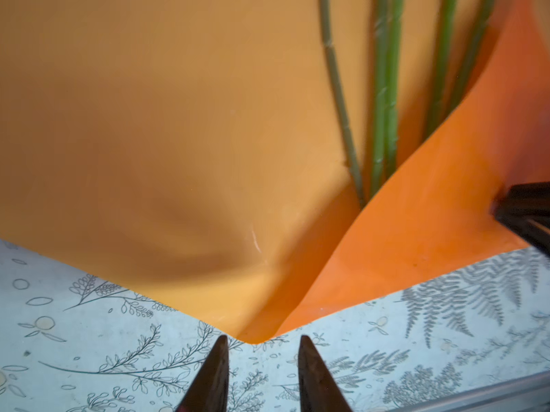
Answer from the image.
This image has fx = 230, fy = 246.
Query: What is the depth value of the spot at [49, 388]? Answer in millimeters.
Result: The spot at [49, 388] is at a depth of 120 mm.
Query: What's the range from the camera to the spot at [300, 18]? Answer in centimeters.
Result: The spot at [300, 18] lies at roughly 10.8 cm from the camera.
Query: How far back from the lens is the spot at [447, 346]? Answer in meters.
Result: From the lens, the spot at [447, 346] is about 0.193 m away.
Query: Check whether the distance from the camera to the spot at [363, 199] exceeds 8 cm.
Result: Yep.
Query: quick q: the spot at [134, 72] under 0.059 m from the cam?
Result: Nope.
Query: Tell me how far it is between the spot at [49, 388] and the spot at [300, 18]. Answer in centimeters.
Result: The straight-line distance between the spot at [49, 388] and the spot at [300, 18] is 22.4 cm.
